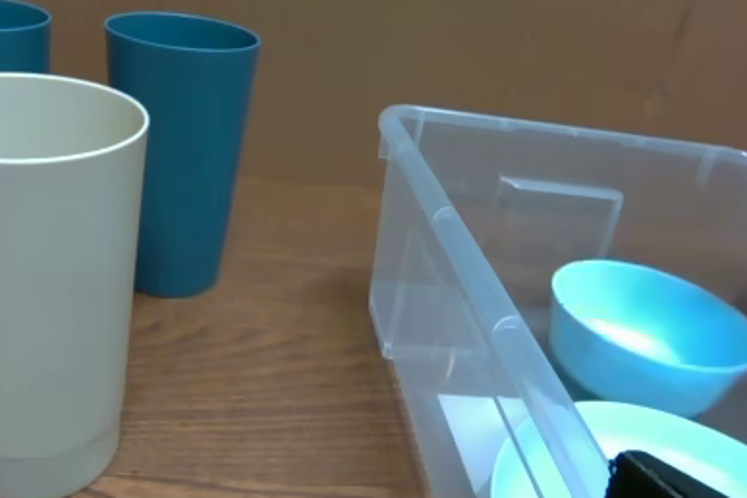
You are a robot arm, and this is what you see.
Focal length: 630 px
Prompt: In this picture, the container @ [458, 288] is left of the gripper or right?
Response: Right, judging by the image.

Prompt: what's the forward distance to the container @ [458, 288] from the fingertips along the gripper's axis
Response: 14.2 centimeters in the pointing direction.

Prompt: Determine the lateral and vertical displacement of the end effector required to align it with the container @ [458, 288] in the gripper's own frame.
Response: It's 6.0 centimeters to the right and 4.8 centimeters down.

